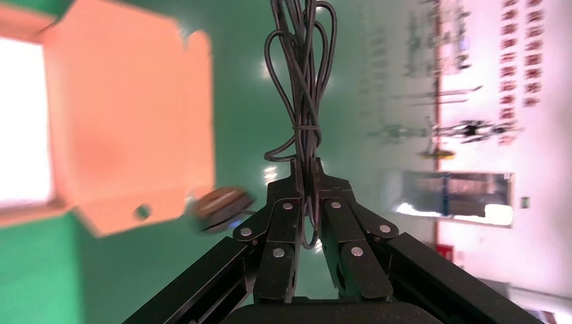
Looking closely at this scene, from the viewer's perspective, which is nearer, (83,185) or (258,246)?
(258,246)

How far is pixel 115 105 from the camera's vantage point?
423mm

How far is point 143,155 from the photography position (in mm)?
463

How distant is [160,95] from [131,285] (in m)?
0.311

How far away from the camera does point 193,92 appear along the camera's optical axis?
1.724 feet

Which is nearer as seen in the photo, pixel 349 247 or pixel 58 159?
pixel 349 247

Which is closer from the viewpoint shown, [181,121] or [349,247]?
[349,247]

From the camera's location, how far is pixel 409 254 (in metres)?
0.089

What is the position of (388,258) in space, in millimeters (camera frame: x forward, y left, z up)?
(96, -33, -30)

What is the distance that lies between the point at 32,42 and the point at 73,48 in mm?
44

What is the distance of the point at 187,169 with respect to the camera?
1.736ft

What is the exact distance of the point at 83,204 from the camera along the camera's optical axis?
0.408 m

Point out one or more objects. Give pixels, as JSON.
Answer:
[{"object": "bundled cord", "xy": [300, 81]}]

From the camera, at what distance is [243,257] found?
0.312ft

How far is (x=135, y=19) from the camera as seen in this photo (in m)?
0.440

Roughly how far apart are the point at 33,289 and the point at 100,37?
345 millimetres

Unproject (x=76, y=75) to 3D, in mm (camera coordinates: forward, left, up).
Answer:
(386, 280, 119)

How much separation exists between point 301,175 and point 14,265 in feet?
1.396
